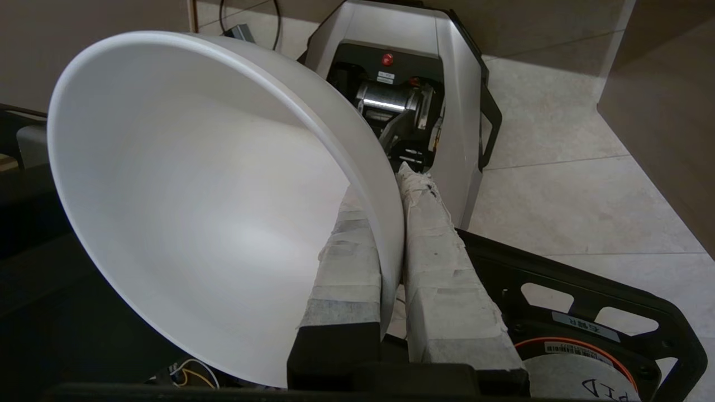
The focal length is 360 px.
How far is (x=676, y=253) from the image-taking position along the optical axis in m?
1.049

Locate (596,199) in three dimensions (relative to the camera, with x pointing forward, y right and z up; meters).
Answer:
(1.058, 0.700, 0.010)

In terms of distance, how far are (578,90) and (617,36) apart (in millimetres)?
145

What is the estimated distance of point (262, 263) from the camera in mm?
181

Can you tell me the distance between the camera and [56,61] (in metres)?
0.878

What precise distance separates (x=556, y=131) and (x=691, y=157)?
523 mm

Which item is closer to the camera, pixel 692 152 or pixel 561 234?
pixel 692 152

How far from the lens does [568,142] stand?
1.018 m

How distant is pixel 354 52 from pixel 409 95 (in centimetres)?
17.1

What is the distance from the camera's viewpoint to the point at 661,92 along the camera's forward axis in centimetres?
62.4

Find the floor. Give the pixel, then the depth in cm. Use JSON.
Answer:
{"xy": [569, 185], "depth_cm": 106.6}

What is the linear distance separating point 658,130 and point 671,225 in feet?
1.927

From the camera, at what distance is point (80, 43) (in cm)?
91.2

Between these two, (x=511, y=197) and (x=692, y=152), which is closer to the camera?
(x=692, y=152)

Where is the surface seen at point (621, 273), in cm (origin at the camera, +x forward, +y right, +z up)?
(112.2, 82.3, -22.4)

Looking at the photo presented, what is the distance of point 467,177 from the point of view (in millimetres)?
940

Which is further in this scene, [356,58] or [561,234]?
[561,234]

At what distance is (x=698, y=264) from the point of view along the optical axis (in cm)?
104.3
